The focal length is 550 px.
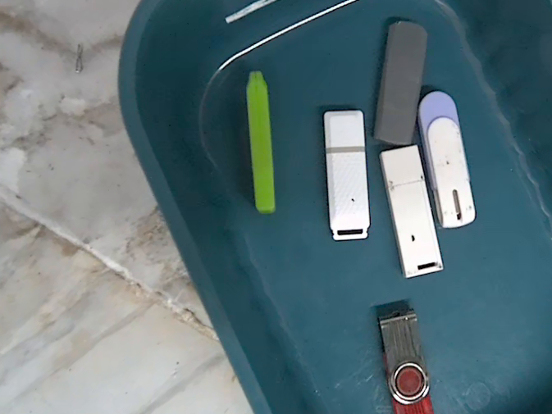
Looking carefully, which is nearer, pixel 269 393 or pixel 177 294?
pixel 269 393

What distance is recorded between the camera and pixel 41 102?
26.5 centimetres

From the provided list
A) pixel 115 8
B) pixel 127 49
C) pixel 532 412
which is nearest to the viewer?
pixel 127 49

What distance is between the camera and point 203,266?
0.19 metres

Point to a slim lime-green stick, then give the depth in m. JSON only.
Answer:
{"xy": [260, 143], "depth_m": 0.241}

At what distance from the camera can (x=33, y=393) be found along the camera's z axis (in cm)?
25.9

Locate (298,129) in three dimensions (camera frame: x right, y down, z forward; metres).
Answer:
(0.012, -0.033, 0.255)

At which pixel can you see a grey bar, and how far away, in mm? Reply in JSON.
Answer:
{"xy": [403, 82], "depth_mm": 250}

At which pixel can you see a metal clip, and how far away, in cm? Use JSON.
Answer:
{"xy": [408, 381], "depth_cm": 24.2}

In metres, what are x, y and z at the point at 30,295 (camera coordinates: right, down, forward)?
(-0.102, 0.036, 0.261)

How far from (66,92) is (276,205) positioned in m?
0.10

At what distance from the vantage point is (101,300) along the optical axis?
25.9cm

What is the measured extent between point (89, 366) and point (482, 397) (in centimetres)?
17.6

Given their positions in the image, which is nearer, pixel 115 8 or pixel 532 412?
pixel 532 412

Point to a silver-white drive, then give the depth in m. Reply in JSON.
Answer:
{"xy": [412, 209], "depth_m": 0.246}

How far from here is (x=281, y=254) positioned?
25.2 cm

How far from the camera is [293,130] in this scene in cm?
25.6

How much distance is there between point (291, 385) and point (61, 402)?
99 millimetres

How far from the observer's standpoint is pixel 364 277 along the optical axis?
0.823 ft

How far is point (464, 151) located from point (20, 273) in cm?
20.3

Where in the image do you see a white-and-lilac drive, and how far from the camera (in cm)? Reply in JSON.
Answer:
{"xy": [444, 160], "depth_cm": 24.5}

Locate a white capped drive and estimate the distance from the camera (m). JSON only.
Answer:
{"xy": [346, 172], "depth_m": 0.247}

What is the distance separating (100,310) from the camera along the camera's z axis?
0.26 meters
